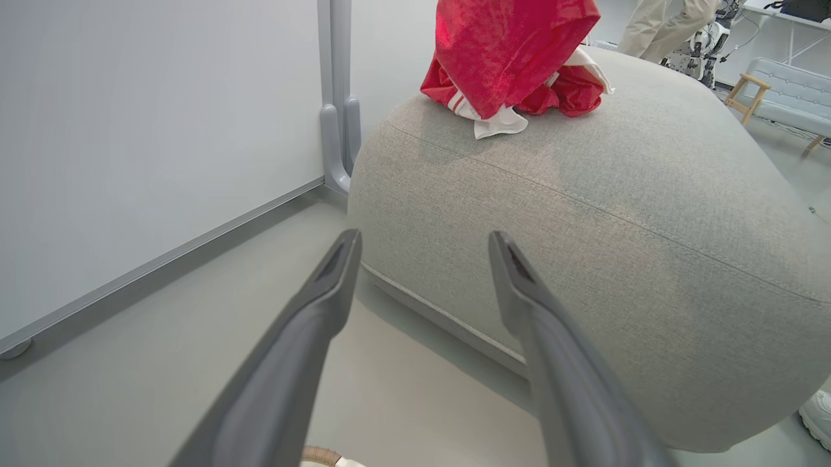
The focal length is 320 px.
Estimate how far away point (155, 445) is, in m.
0.360
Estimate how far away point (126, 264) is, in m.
0.449
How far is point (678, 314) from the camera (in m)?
0.279
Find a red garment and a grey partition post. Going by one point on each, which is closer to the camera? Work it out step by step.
Red garment: pixel (512, 45), depth ≈ 28.6 cm
Grey partition post: pixel (334, 130), depth ≈ 66.8 cm
Compare the depths: 28.6 < 66.8
Closer to the camera: red garment
